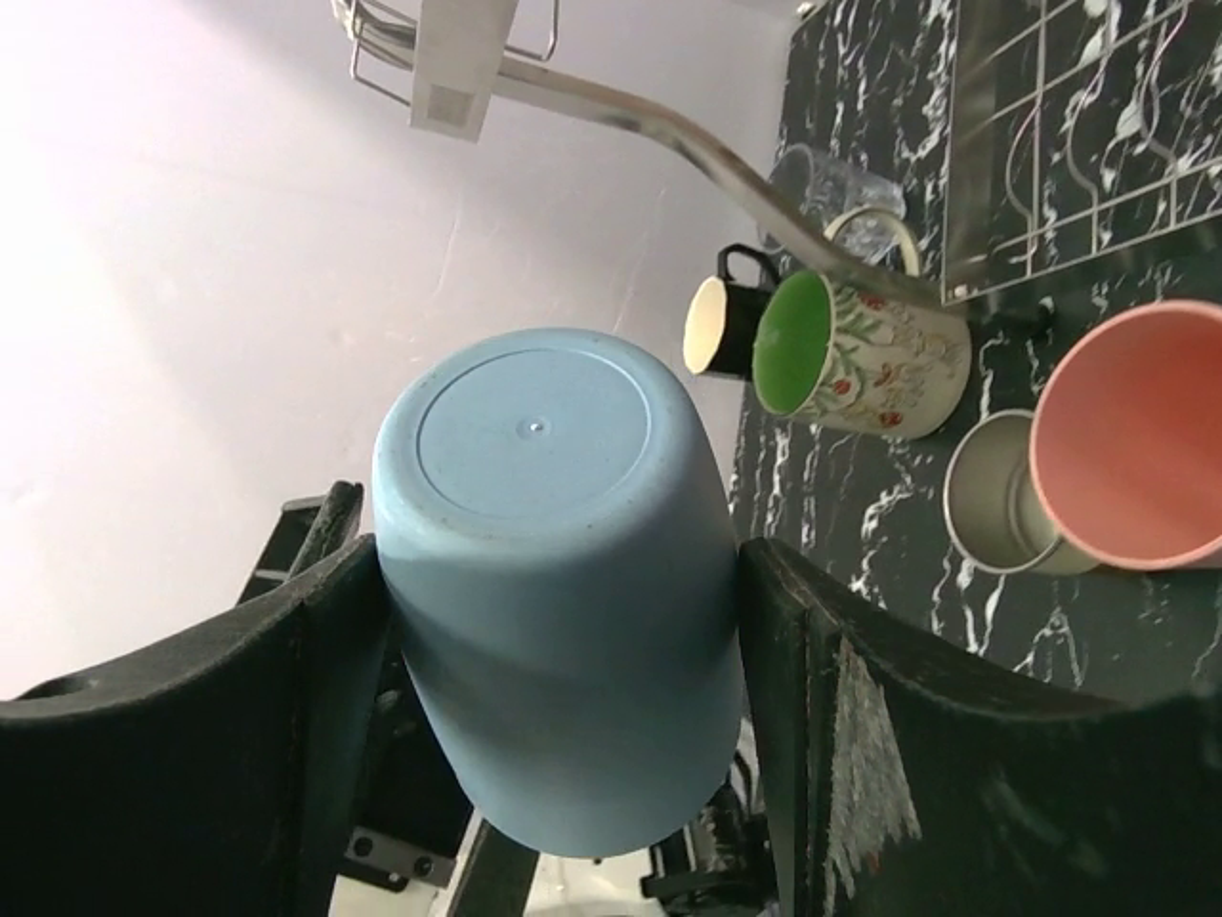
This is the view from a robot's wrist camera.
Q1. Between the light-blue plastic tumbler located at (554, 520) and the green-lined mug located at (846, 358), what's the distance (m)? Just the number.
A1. 0.398

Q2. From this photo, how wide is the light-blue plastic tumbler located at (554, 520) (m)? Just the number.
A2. 0.057

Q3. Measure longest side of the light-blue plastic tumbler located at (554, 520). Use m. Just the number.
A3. 0.103

